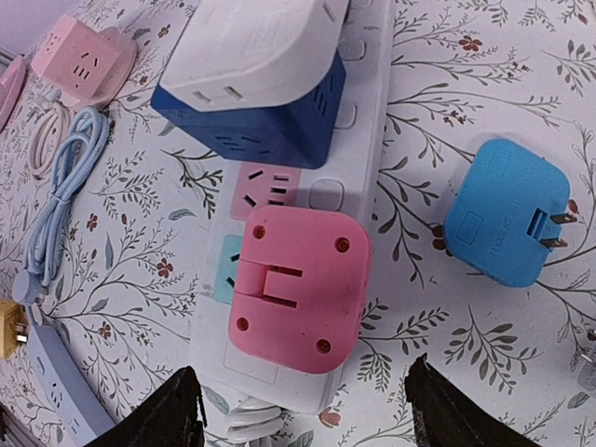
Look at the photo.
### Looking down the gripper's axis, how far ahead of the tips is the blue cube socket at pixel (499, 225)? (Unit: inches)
2 inches.

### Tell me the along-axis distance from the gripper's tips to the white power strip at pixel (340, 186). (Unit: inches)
3 inches.

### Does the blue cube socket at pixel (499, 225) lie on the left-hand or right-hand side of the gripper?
Right.

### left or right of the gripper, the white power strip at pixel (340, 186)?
Right.

